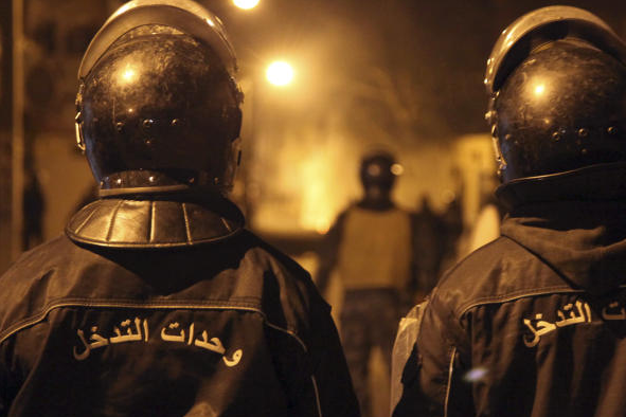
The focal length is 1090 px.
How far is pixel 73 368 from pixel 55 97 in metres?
27.6

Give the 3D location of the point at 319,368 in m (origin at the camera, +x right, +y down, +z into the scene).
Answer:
(0.01, 0.34, 2.31)

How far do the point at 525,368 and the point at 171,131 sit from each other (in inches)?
36.3

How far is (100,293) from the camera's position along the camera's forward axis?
2.25 meters

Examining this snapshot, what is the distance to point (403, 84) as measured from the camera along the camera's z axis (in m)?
46.8

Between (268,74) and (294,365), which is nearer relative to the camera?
(294,365)

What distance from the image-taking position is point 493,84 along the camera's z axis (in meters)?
2.72

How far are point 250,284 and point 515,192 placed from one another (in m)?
0.64

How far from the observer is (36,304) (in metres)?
2.27

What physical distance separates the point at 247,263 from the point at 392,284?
479 cm

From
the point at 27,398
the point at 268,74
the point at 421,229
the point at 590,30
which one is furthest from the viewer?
the point at 268,74

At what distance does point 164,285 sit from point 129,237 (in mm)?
122

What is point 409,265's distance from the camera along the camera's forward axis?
714cm

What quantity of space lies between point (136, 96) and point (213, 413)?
723 mm

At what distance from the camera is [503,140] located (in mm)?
2579

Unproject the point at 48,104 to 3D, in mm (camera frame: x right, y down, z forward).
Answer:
(-6738, -2655, 28267)

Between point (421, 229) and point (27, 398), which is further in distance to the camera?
point (421, 229)

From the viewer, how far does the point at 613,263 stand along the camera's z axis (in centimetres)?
223

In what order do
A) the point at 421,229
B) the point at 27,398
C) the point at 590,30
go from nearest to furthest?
the point at 27,398
the point at 590,30
the point at 421,229

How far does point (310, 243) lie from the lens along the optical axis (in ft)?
111

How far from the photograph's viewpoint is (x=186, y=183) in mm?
2407

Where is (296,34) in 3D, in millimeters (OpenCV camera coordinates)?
(-713, -7463, 46901)

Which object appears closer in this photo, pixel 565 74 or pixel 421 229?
pixel 565 74
